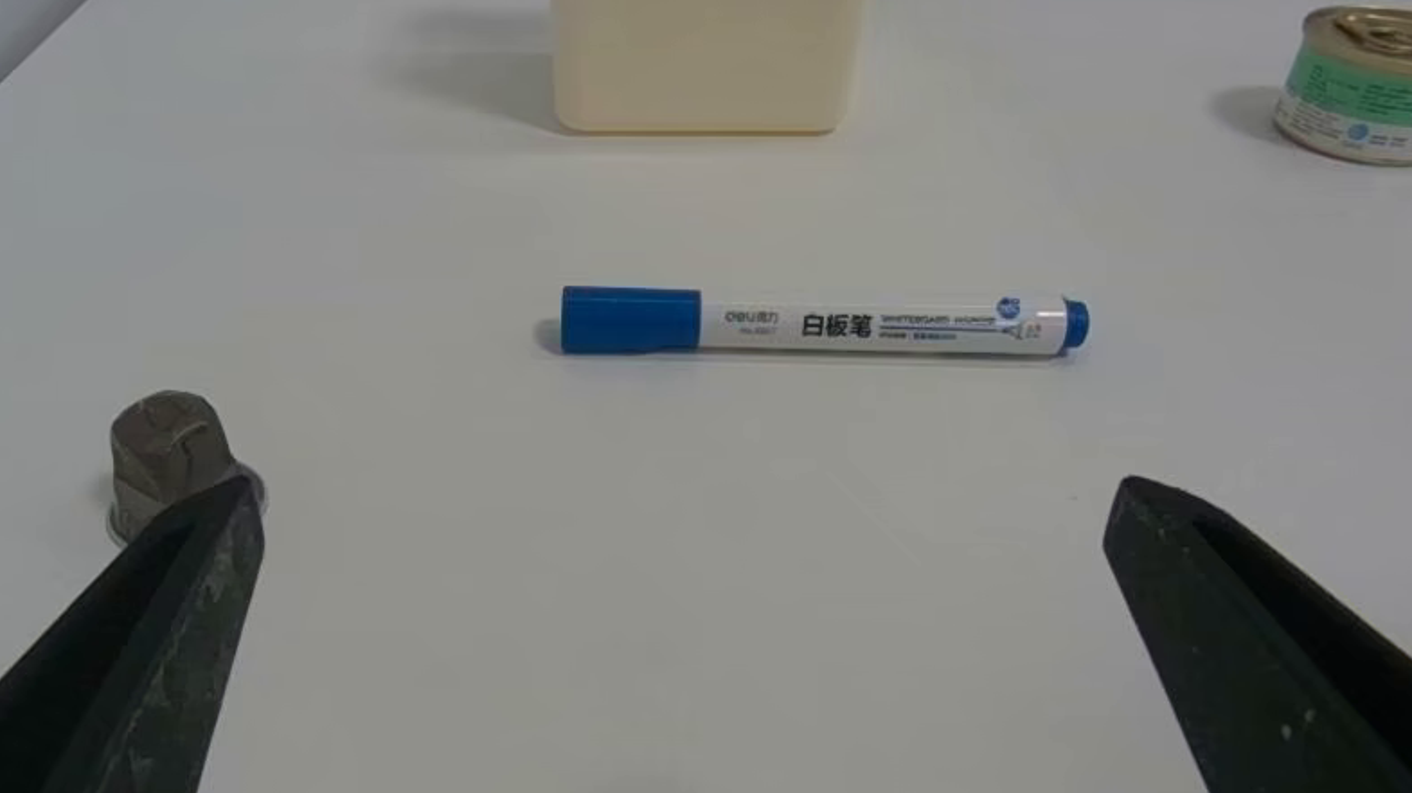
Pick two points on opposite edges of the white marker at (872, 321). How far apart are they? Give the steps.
Actual size: about 14.3 cm
Edge pixels: (562, 319), (1087, 324)
Apparent size = sqrt((1087 - 562)^2 + (324 - 319)^2) = 525 px
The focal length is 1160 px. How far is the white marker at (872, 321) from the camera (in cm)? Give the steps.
Distance from the camera = focal length * actual size / apparent size = 1160 * 14.3 / 525 = 31.6 cm
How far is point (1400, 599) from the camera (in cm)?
25.2
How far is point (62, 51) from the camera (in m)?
0.510
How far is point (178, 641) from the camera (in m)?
0.097
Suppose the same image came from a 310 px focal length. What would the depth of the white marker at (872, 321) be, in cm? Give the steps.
Distance from the camera = focal length * actual size / apparent size = 310 * 14.3 / 525 = 8.4 cm
